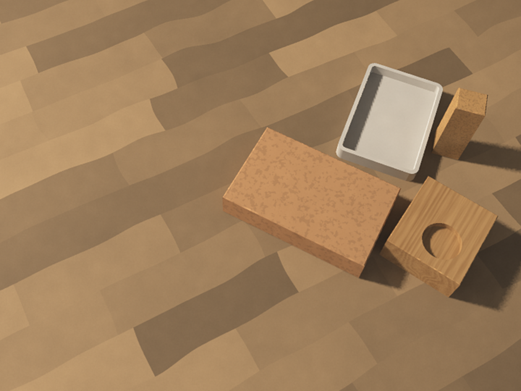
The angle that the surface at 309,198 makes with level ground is 0 degrees.
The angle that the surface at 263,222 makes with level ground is 90 degrees.
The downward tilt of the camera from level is 61 degrees.
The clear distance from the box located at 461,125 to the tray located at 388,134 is 0.2 inches.
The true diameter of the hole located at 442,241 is 1.1 inches.
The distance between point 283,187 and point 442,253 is 4.6 inches.
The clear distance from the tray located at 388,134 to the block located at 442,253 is 0.4 inches.
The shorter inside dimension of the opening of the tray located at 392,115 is 2.2 inches.
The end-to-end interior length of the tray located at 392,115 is 3.4 inches.
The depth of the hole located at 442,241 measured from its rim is 0.2 inches.
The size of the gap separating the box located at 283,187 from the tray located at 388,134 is 0.6 inches.
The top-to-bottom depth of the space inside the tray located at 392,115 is 0.3 inches.
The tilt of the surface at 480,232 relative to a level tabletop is 0 degrees.
